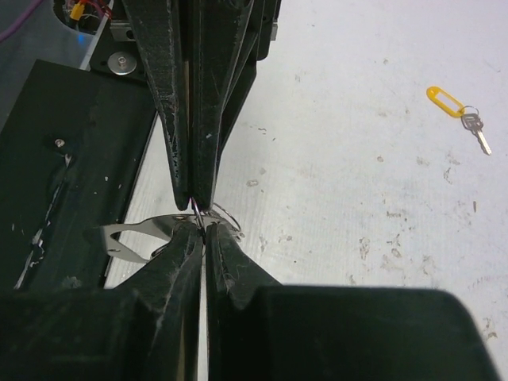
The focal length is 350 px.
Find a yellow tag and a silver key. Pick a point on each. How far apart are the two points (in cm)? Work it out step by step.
Yellow tag: pixel (443, 99), depth ≈ 40.6 cm
Silver key: pixel (471, 119), depth ≈ 40.1 cm
Offset in the image plane ≈ 3.8 cm
Depth offset = 40.6 − 40.1 = 0.5 cm
Distance = √(offset in the image plane² + depth offset²) = √(3.8² + 0.5²) = 3.8 cm
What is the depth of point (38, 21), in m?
0.379
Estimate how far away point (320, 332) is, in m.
0.032
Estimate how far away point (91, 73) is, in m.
0.362
